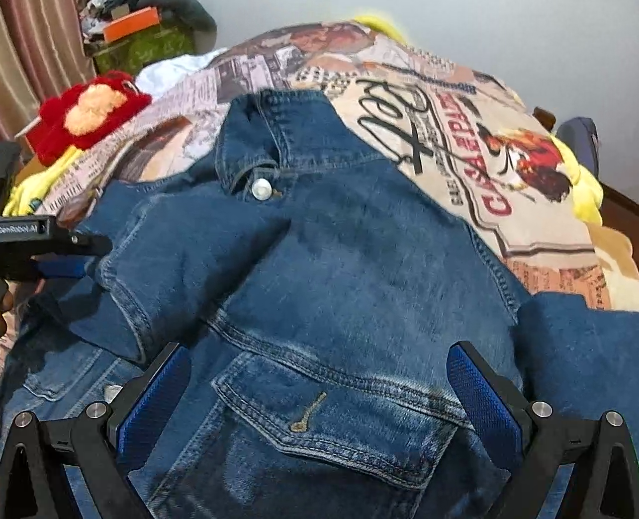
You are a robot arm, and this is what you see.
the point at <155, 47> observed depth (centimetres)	114.3
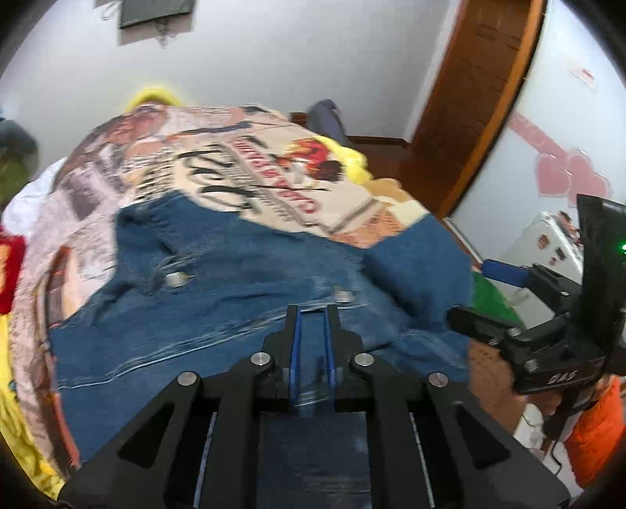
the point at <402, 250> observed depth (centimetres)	31.3
